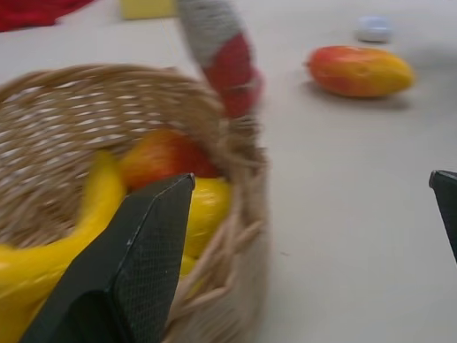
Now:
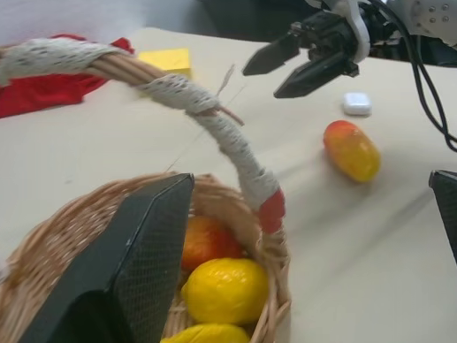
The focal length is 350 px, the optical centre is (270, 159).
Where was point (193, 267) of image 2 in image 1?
hidden
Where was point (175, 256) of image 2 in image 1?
on the gripper
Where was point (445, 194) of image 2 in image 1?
on the gripper
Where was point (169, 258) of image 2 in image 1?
on the gripper
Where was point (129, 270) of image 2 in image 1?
on the gripper
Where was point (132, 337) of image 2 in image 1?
on the gripper
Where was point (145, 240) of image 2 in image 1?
on the gripper
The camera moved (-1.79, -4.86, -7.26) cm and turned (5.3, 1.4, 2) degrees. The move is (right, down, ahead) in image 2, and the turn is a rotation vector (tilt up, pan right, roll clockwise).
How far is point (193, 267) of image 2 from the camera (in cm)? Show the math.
Same point in image 1: hidden, so can't triangulate
Depth ≈ 30.0 cm
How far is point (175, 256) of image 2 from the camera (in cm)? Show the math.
Same point in image 1: it moves with the camera, so can't triangulate
Depth ≈ 8.4 cm
